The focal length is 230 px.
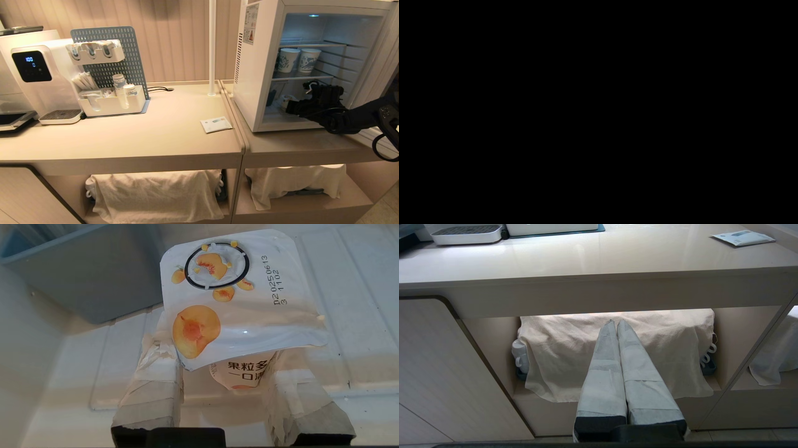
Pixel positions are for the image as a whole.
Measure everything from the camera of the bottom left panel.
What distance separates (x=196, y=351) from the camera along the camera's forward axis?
0.093m

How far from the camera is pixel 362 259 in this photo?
211 millimetres

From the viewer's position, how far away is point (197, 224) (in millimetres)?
286

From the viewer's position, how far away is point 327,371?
175 millimetres

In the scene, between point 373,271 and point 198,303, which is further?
point 373,271

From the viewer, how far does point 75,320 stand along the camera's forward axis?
0.264 m

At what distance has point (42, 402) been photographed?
0.713 ft

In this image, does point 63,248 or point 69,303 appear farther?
point 69,303

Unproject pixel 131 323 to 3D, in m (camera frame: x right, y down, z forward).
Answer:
(-0.073, -0.014, 0.243)

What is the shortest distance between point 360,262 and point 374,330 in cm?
7.5

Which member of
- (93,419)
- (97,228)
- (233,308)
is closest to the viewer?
(233,308)

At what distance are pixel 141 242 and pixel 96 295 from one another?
7.4 cm

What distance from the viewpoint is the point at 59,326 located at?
0.247 m

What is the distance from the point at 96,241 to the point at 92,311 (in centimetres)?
8.8

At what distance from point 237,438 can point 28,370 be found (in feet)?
0.647

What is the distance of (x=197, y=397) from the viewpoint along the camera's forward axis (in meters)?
0.188

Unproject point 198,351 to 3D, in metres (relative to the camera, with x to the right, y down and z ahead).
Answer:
(0.000, 0.006, 0.093)
